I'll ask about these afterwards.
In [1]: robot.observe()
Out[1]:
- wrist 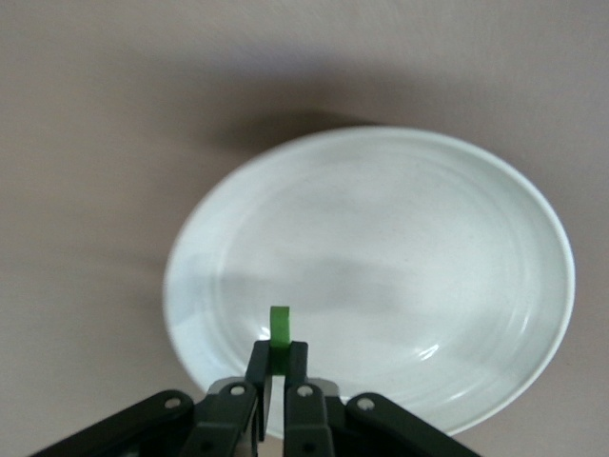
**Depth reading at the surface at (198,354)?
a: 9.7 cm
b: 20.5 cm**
b: 20.5 cm

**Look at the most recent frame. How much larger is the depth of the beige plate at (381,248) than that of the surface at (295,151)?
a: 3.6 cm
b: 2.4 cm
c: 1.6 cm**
a: 3.6 cm

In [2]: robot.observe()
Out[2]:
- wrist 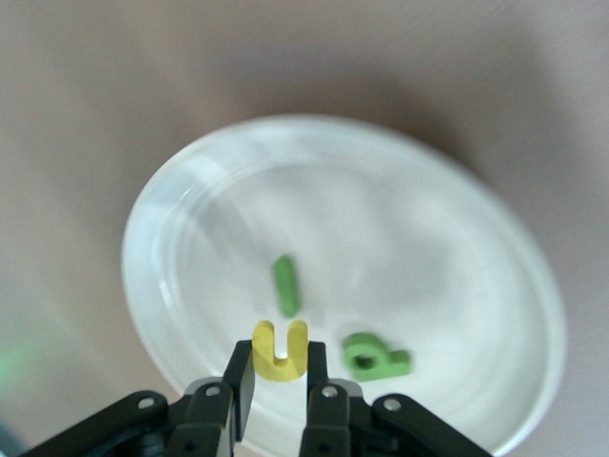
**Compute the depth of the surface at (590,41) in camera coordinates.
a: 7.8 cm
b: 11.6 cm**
b: 11.6 cm

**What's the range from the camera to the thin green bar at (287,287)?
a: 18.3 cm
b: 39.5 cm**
a: 18.3 cm

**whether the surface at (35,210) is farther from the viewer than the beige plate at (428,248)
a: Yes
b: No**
a: Yes

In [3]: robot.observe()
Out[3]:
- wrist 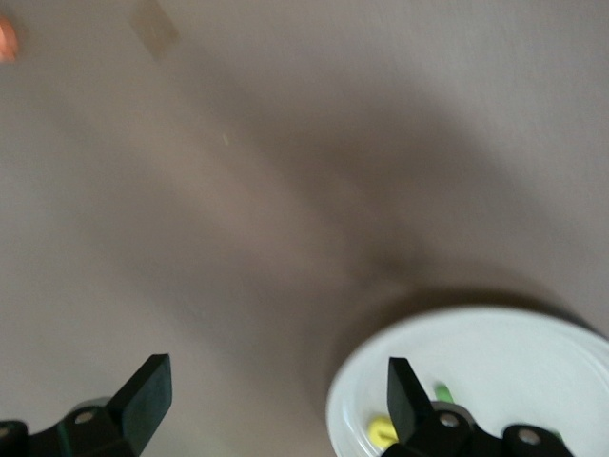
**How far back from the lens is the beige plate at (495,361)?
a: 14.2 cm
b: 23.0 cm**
b: 23.0 cm

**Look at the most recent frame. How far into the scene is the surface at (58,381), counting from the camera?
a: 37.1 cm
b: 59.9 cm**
a: 37.1 cm

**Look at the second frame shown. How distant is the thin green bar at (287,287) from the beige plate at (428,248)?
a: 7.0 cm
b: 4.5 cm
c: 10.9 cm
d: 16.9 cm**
a: 7.0 cm

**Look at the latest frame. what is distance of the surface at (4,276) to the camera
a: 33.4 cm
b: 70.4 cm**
a: 33.4 cm

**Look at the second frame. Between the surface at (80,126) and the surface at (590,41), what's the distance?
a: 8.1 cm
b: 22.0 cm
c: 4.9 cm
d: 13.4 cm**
b: 22.0 cm

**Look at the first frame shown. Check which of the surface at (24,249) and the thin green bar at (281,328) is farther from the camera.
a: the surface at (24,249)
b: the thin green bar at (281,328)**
a: the surface at (24,249)

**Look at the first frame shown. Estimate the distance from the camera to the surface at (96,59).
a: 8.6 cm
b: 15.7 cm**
b: 15.7 cm

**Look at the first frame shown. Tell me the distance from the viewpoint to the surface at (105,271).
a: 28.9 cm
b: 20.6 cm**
b: 20.6 cm

